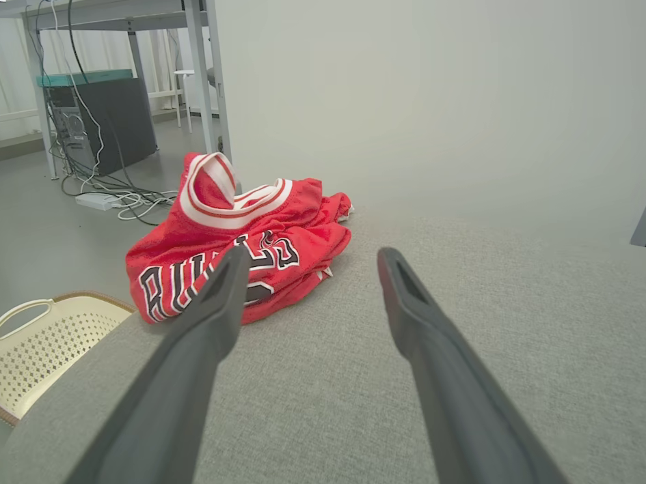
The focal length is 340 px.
In this image, the depth of point (448, 181) is roughly 76 centimeters.
The camera depth at point (171, 192) is 149 centimeters.
As the crow flies, point (557, 443) to point (5, 398) is 87 centimeters.
The camera is separated from point (344, 333) by 28 centimeters.
Measured from the camera, point (557, 443) is 20 centimeters away.
Looking at point (407, 435) and point (5, 398), the camera sits closer to point (407, 435).
